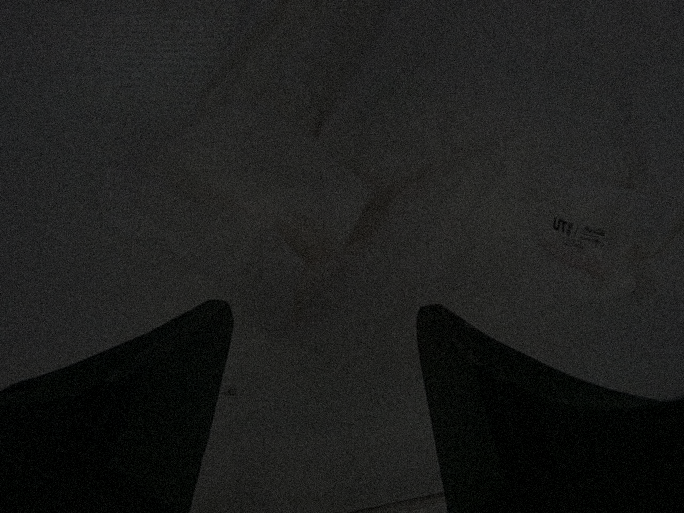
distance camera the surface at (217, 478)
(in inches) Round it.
13
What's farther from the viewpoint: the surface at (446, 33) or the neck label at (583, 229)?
neck label at (583, 229)
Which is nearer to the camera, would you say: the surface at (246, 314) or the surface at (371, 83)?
surface at (371, 83)
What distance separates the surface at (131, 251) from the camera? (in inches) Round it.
11
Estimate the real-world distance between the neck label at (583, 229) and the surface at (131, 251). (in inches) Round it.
13
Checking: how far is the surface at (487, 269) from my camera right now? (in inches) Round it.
12
